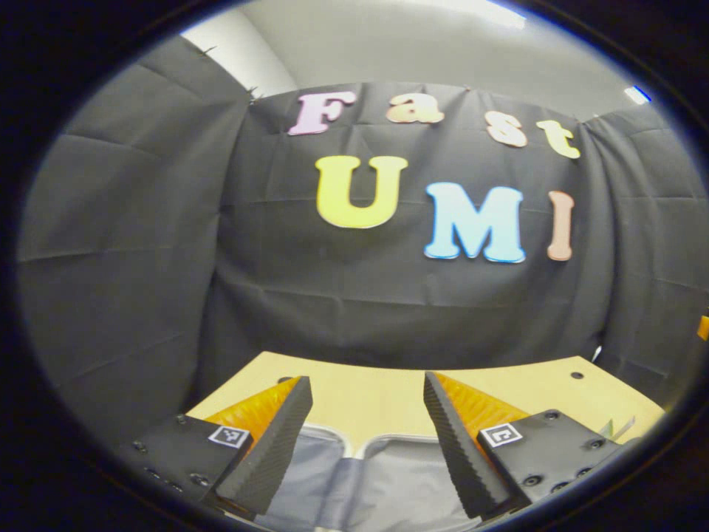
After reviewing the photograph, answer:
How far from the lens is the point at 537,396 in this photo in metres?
0.430

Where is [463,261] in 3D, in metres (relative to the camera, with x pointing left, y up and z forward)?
(-0.394, 0.021, 0.794)

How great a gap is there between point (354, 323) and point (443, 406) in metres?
0.848

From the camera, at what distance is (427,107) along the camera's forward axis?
0.773 meters

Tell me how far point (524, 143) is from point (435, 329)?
96.1 cm

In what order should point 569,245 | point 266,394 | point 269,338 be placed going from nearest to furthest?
point 266,394 → point 569,245 → point 269,338

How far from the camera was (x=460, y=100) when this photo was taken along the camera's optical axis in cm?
73.0

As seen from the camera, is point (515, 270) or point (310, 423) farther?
point (515, 270)

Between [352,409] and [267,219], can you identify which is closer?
[352,409]

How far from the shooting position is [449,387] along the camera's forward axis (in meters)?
0.110

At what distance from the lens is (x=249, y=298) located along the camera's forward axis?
3.270 feet

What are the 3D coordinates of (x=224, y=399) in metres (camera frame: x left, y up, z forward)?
(0.330, -0.370, 0.432)

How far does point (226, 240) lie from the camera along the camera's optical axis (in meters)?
0.988

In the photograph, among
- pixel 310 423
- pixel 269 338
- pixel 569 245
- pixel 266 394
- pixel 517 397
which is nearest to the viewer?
pixel 266 394

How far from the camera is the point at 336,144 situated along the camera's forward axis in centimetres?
86.9

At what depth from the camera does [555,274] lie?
2.319 feet

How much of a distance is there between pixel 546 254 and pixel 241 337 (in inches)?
56.46

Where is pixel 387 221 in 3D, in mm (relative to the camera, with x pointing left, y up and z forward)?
(-120, 188, 854)

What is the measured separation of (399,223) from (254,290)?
0.699 m

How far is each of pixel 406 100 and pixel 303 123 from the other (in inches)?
19.13

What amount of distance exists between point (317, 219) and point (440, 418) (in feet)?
2.892

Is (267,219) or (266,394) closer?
(266,394)

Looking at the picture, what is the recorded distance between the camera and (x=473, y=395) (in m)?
0.095
